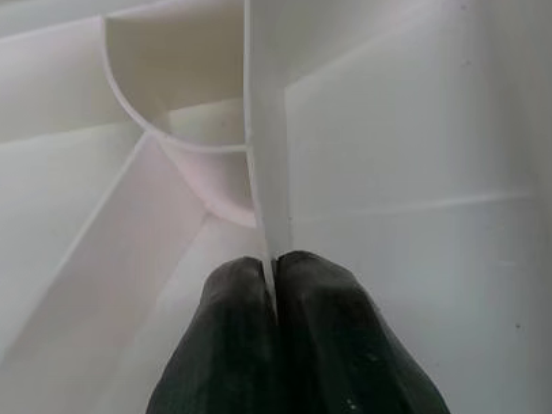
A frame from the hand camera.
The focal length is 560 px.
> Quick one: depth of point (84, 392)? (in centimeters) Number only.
11.2
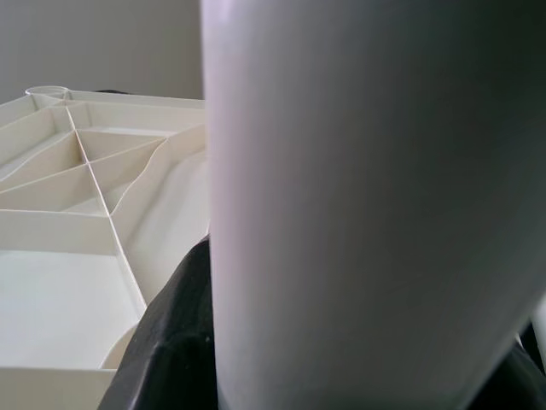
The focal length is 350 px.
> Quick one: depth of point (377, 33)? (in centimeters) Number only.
3.7
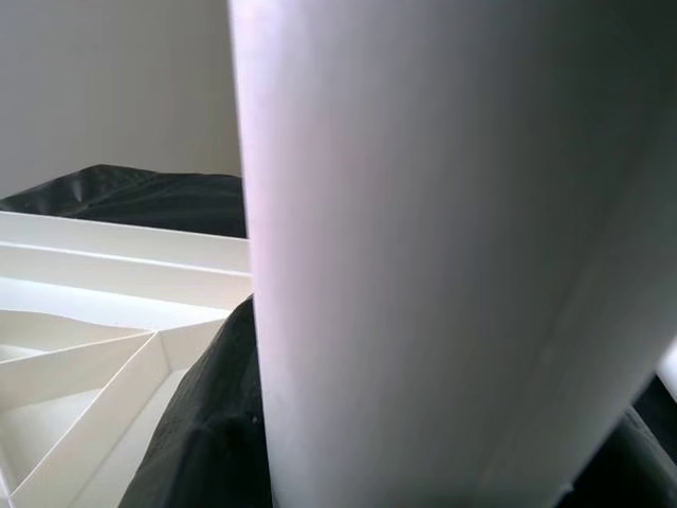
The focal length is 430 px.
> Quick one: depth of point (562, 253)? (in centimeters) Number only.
4.7
